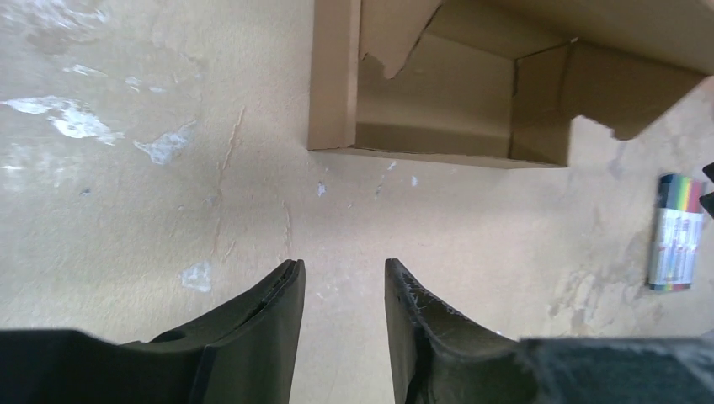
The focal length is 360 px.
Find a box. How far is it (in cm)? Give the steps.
Pixel: (680, 214)
Edge pixels: (670, 290), (683, 177)
Span in pixels = √((683 − 670)² + (290 − 177)²) = 114 px
Actual span ≈ 14.2 cm
Depth = focal length × actual span / span in pixels = 360 × 14.2 / 114 = 44.8 cm
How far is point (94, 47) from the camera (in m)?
0.164
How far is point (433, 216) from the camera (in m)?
0.270
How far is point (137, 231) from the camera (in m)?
0.179
